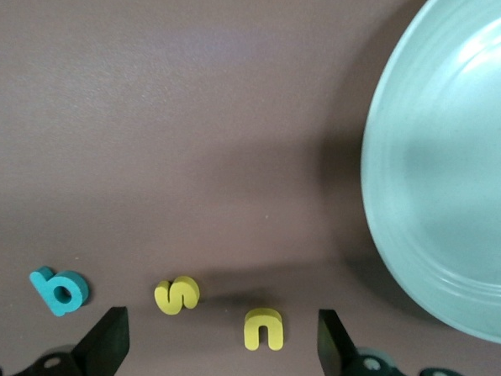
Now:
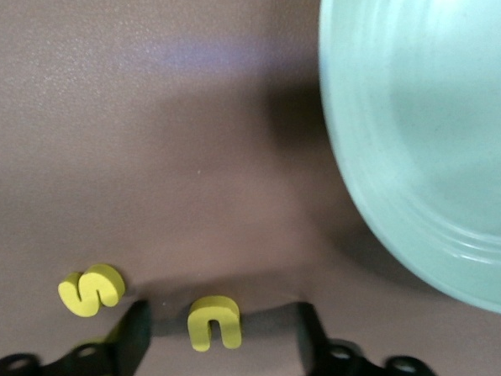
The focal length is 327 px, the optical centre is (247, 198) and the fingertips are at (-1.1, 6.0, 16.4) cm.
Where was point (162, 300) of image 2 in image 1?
[225, 308]
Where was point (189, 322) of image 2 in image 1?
[245, 327]
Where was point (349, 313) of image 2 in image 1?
[365, 331]
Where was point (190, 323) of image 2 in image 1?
[245, 327]
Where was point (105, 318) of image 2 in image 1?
[184, 317]
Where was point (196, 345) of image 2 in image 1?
[248, 345]
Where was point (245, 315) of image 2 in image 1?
[286, 324]
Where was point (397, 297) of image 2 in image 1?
[401, 320]
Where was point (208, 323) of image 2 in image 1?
[258, 328]
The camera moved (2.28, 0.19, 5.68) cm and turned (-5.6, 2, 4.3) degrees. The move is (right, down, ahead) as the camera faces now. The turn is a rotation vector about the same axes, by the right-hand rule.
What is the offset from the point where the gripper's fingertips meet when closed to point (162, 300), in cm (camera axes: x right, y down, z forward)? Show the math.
Same point in image 1: (225, 308)
Lens distortion: small
With the camera's turn undone = (225, 308) rotated by (5.6, -2, -4.3) degrees = (221, 275)
Parallax in x = 221 - 162 = 59 px
Pixels from centre = 221 - 247 = -26 px
Depth = (focal length × move right - pixels from centre × move ahead) / parallax = (327 × 2.28 - (-26) × 5.68) / 59 = (745.56 - (-147.68)) / 59 = 893.24 / 59 = 15.1 cm
Right of the camera = (x - centre x) × depth / focal length = (162 - 247) × 15.1 / 327 = -3.9 cm
Down from the camera = (y - centre y) × depth / focal length = (300 - 198) × 15.1 / 327 = 4.7 cm
From the fingertips = (right, down, depth) - fingertips = (-3.9, 4.7, 15.1) - (-1.1, 6.0, 16.4) = (-2.8, -1.3, -1.3) cm
Would closing now pinch that exact spot? maybe
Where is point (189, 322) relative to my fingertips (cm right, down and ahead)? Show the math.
Same point in image 1: (245, 327)
Lens distortion: small
With the camera's turn undone = (245, 327) rotated by (5.6, -2, -4.3) degrees = (242, 292)
Parallax in x = 242 - 189 = 53 px
Pixels from centre = 242 - 247 = -5 px
Depth = (focal length × move right - pixels from centre × move ahead) / parallax = (327 × 2.28 - (-5) × 5.68) / 53 = (745.56 - (-28.4)) / 53 = 773.96 / 53 = 14.6 cm
Right of the camera = (x - centre x) × depth / focal length = (189 - 247) × 14.6 / 327 = -2.6 cm
Down from the camera = (y - centre y) × depth / focal length = (322 - 198) × 14.6 / 327 = 5.5 cm
From the fingertips = (right, down, depth) - fingertips = (-2.6, 5.5, 14.6) - (-1.1, 6.0, 16.4) = (-1.5, -0.5, -1.8) cm
Would closing now pinch that exact spot? yes
